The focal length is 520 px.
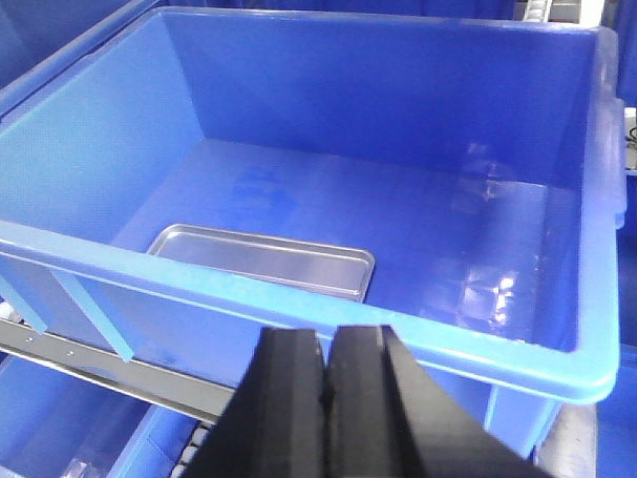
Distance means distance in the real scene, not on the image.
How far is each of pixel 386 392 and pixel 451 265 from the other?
0.407 metres

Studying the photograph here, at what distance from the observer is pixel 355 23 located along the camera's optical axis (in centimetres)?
50.6

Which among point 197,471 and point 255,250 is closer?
point 197,471

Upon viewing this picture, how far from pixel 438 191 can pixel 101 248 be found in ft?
1.165

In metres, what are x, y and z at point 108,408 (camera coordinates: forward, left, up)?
(0.938, 0.370, -0.298)

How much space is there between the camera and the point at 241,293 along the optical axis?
0.284 m

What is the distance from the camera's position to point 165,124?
0.607m

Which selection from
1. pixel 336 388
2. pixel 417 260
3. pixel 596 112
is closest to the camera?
pixel 336 388

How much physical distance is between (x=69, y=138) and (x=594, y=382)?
1.529 ft

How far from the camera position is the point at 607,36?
0.431 m

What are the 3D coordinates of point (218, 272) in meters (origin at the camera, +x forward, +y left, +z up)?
(0.296, 0.057, -0.019)

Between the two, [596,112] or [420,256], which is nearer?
[596,112]

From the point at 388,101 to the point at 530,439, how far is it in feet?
1.180

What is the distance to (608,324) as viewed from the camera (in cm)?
24.6

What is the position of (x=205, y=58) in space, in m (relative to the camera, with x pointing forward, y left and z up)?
(0.598, 0.131, 0.210)

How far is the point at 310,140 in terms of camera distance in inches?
24.35

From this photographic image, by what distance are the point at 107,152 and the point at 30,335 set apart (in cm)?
19.2

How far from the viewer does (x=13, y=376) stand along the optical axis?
0.860 m

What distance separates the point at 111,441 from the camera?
90.6 centimetres

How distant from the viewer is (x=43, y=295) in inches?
16.13

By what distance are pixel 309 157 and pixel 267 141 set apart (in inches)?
2.35

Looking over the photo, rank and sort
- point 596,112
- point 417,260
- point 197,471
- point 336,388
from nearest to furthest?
point 197,471, point 336,388, point 596,112, point 417,260
